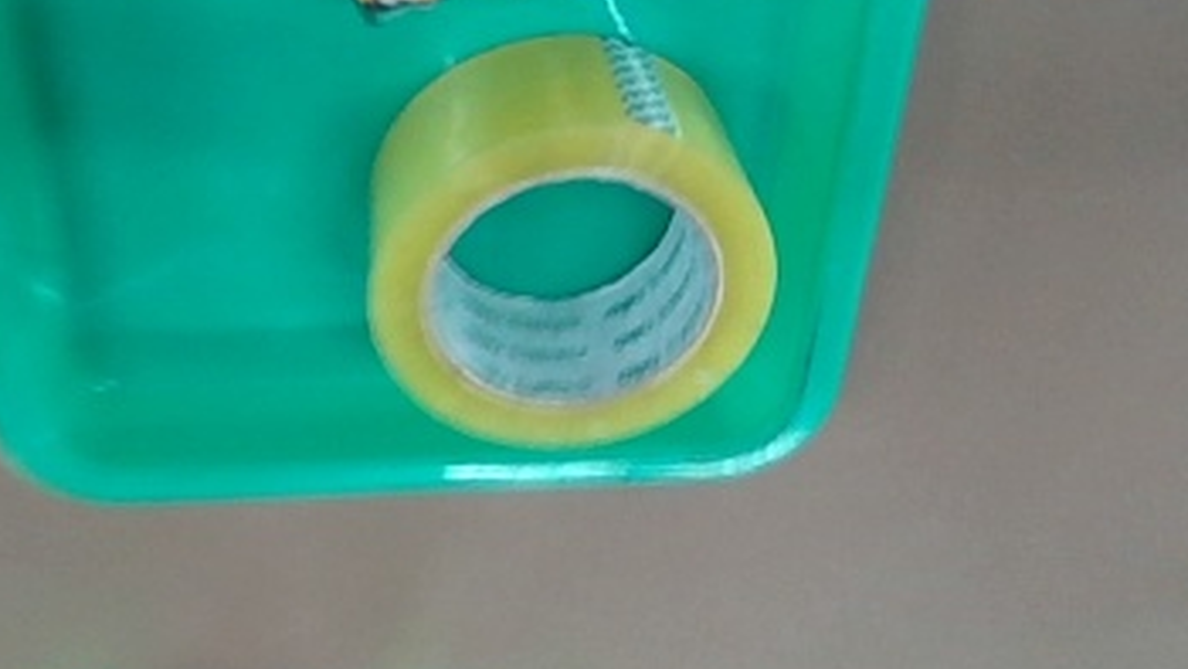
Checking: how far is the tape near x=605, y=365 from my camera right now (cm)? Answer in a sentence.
The distance from the camera to the tape near x=605, y=365 is 39.1 cm.
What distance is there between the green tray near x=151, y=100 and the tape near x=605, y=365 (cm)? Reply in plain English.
Straight-line distance, the green tray near x=151, y=100 to the tape near x=605, y=365: 15.3 cm.
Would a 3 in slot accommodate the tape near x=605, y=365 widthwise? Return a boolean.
false
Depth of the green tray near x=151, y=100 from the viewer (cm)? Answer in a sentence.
The estimated depth of the green tray near x=151, y=100 from the camera is 37.3 cm.
